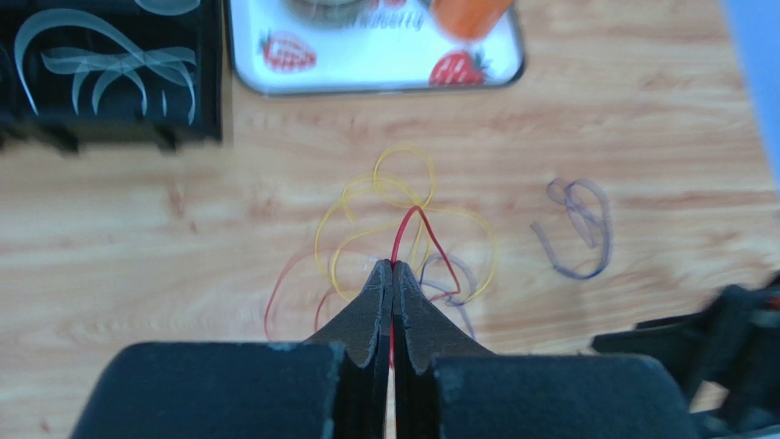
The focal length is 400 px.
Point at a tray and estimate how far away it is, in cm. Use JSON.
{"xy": [386, 53], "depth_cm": 47.9}
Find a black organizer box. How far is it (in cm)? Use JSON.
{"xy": [112, 61], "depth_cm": 40.7}
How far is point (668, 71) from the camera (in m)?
0.561
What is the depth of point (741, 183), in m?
0.540
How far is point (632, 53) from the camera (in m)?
0.556
